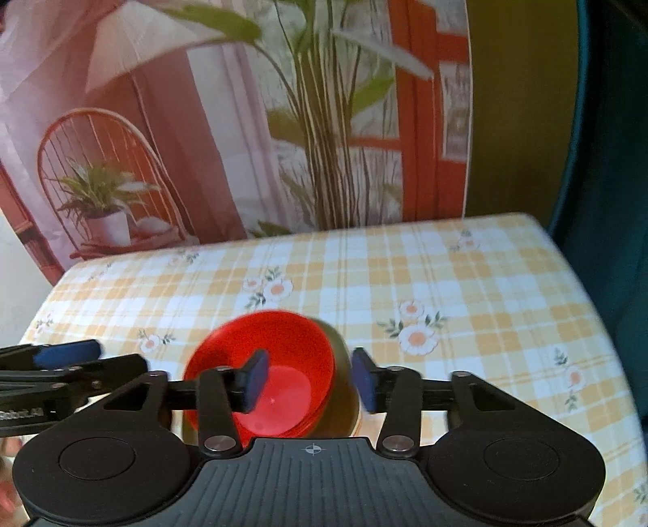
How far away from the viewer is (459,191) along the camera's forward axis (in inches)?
17.03

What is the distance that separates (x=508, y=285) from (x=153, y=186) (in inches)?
23.86

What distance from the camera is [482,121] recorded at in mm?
350

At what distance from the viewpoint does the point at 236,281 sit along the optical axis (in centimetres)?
40.9

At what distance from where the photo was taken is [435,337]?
11.21 inches

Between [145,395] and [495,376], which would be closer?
[145,395]

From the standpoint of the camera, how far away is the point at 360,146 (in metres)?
0.412

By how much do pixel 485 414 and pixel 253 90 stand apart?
45.6cm

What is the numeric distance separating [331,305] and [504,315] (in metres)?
0.201

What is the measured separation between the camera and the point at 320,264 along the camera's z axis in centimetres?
40.4

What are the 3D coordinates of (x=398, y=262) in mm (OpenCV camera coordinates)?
(111, -26, 378)

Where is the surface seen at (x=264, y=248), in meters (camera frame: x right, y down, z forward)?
(-0.074, -0.053, 0.459)

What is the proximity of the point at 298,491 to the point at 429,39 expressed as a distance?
456 millimetres

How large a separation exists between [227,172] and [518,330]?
48.6 centimetres

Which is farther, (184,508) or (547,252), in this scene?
(547,252)

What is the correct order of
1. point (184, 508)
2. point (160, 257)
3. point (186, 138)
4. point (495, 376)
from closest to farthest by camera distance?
point (184, 508)
point (495, 376)
point (186, 138)
point (160, 257)

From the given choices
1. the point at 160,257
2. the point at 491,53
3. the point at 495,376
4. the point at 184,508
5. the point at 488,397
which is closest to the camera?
the point at 184,508

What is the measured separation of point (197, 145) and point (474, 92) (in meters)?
0.439

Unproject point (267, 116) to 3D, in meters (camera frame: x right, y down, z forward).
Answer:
(-0.067, -0.247, 0.399)

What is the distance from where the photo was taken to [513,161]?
38.9 centimetres

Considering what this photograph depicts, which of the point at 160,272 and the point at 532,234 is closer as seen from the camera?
the point at 532,234

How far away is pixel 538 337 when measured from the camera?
250 millimetres

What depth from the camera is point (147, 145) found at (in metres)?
0.438
